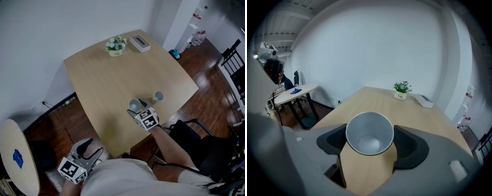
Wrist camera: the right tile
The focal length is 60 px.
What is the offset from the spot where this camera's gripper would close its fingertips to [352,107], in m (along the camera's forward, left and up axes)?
(0.277, 0.113, -0.017)

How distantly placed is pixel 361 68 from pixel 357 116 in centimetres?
83.5

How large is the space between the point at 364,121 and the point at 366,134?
3.0 centimetres

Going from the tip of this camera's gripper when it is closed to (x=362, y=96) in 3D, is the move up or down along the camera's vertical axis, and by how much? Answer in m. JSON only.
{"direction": "up", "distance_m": 0.066}

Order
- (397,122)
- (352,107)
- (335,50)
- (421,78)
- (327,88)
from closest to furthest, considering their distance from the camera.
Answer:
(397,122) < (352,107) < (421,78) < (335,50) < (327,88)

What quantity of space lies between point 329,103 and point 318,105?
62.4 cm

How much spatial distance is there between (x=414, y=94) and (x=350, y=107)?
33.50 inches

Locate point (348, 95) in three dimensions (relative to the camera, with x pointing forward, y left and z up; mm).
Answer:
(1056, 404, 40)

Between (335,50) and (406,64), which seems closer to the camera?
(406,64)

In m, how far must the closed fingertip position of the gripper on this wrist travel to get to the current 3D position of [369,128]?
0.010

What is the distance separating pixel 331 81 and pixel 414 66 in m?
1.429

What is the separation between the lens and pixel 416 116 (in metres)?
0.321

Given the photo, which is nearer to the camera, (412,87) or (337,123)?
(337,123)

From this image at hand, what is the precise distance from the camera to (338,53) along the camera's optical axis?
766mm

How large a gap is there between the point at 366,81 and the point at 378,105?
533mm

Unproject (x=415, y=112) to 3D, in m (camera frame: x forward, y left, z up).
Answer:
(0.369, -0.346, -0.110)

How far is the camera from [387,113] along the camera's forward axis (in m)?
0.354

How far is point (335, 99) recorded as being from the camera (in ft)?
4.015

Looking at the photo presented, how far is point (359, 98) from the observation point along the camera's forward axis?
1.699ft

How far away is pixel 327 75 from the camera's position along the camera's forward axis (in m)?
1.005

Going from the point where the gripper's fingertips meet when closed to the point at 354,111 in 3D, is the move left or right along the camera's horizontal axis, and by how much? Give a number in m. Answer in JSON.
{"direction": "left", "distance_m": 0.089}

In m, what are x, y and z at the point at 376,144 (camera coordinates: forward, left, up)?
(0.096, -0.014, -0.093)

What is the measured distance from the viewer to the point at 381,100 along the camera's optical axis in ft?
1.678

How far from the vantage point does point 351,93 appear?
1019 millimetres

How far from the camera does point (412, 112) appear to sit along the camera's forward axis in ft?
1.188

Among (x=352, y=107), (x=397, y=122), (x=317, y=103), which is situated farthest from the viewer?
(x=317, y=103)

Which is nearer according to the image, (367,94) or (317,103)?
(367,94)
